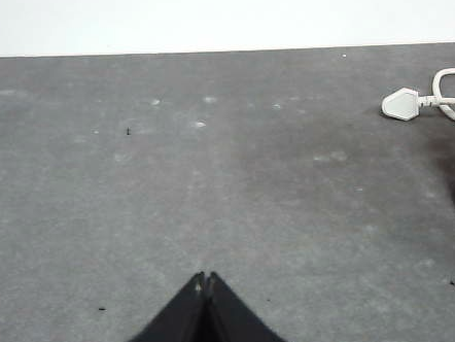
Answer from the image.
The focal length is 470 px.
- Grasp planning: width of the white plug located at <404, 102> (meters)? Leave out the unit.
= 0.037
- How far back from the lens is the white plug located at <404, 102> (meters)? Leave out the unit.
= 0.504
